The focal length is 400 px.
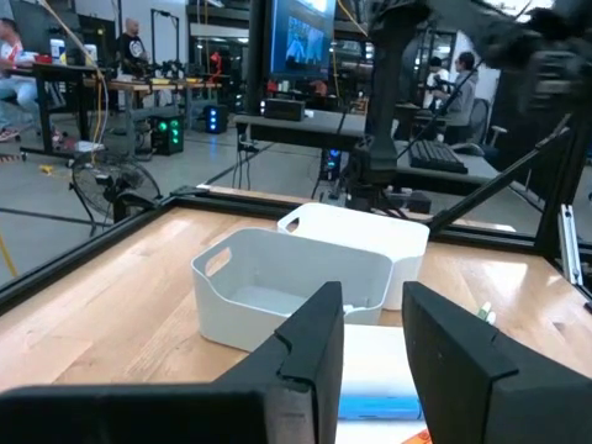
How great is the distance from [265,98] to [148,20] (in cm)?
390.3

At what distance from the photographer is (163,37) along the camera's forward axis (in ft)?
14.451

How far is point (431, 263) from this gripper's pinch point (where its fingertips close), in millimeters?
573

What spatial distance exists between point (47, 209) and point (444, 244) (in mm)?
2929

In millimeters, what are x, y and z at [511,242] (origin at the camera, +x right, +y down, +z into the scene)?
(410, 39, 725)

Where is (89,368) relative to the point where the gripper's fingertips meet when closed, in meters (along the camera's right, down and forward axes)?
(-0.203, 0.111, 0.262)

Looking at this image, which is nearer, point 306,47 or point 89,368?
point 89,368

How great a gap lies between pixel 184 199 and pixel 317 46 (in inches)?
33.56

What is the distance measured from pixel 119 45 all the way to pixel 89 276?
4262mm

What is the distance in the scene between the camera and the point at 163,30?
438.9 centimetres

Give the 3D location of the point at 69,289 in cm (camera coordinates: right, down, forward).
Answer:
(-26.4, 7.9, 49.0)

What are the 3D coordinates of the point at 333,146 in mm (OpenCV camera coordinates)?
(107, -212, 1113)

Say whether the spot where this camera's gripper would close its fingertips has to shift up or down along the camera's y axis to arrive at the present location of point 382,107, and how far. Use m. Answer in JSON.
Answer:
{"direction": "up", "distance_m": 0.221}

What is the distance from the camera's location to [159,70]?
4.332m

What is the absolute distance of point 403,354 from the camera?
1.058 ft

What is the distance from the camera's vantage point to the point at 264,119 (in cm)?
116.4

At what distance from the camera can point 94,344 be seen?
40.1 cm

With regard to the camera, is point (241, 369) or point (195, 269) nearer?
point (241, 369)

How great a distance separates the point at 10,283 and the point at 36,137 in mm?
4162

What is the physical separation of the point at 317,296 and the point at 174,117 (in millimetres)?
4386

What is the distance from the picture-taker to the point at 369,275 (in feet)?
1.503

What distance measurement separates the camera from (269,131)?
3.807 ft

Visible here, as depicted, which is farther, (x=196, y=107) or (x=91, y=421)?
(x=196, y=107)

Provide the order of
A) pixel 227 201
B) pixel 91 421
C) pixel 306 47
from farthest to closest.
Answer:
1. pixel 306 47
2. pixel 227 201
3. pixel 91 421

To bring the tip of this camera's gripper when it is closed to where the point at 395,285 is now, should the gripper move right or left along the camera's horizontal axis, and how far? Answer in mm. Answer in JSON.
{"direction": "right", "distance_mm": 102}

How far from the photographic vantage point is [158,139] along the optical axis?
4.131 meters

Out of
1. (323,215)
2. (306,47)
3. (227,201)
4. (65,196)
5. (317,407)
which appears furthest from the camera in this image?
(65,196)
